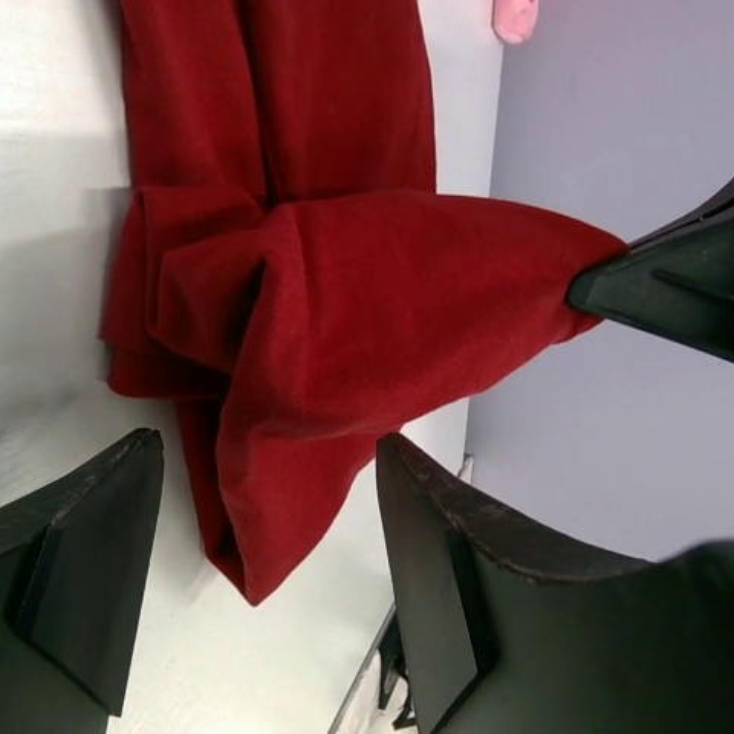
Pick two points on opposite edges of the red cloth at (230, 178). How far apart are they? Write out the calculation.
Physical span ~ 13.3 cm
Edges: (124, 51), (425, 412)
Apparent span = sqrt((425 - 124)**2 + (412 - 51)**2) = 470 px
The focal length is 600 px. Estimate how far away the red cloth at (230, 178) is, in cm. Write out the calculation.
Distance = focal length * physical span / apparent span = 600 * 13.3 / 470 = 17.0 cm
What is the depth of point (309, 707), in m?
0.386
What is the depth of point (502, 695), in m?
0.067
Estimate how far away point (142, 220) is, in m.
0.161
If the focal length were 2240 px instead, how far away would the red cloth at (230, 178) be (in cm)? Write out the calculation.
Distance = focal length * physical span / apparent span = 2240 * 13.3 / 470 = 63.4 cm
